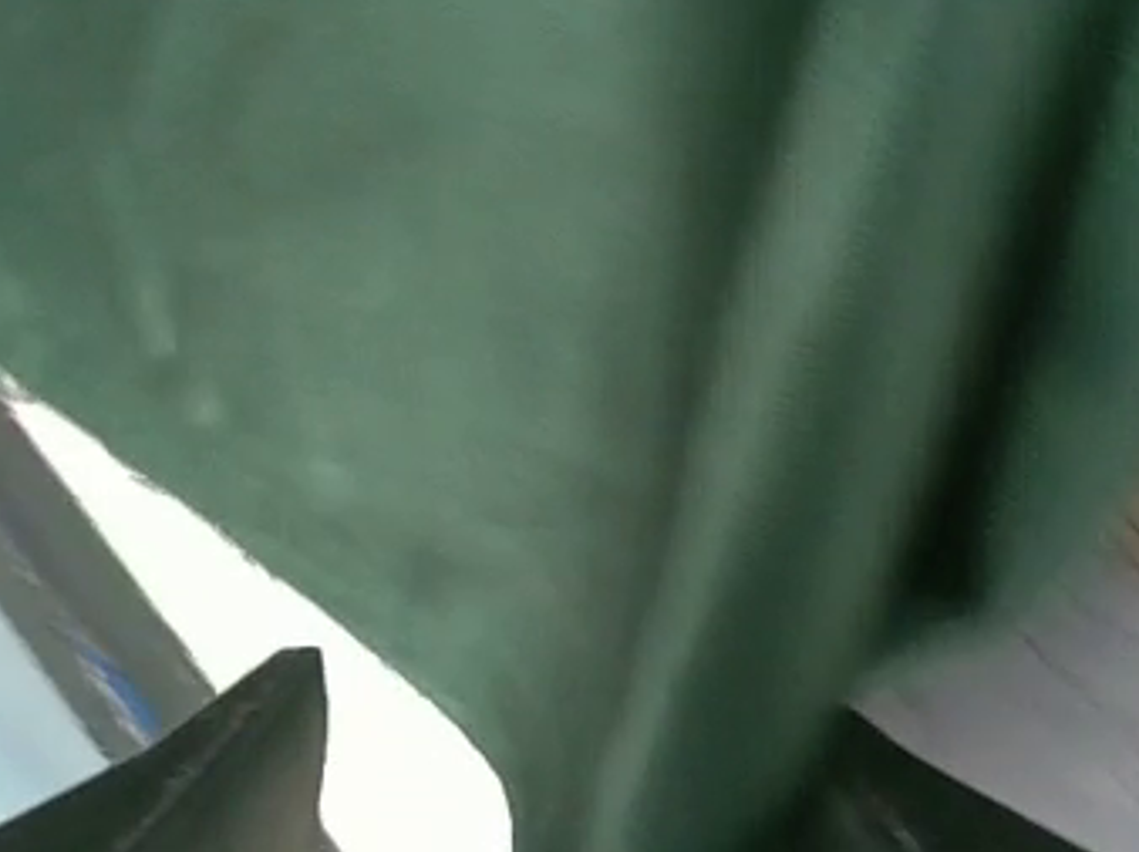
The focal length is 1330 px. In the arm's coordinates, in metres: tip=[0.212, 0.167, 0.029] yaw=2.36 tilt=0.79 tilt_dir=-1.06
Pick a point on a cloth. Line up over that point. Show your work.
Cloth: at (631, 166)
Going straight down, the gripper lands at: (592, 632)
Gap right in the image: about 0.001 m
Gap up in the image: about 0.057 m
Image right, in the arm's axes = (cos(yaw), sin(yaw)) = (cos(2.36), sin(2.36)) = (-0.710, 0.704)
Image up, in the arm's axes = (-sin(yaw), cos(yaw)) = (-0.704, -0.710)
Move = gap right * image right + gap up * image up = 0.001 * (-0.710, 0.704) + 0.057 * (-0.704, -0.710) = (-0.041, -0.040) m
Goal = tip + move = (0.212, 0.167) + (-0.041, -0.040) = (0.171, 0.127) m
Distance to move = sqrt((-0.041)^2 + (-0.040)^2) = 0.057 m
Lined up already (within 0.02 m)? 0.057 >= 0.02, so no
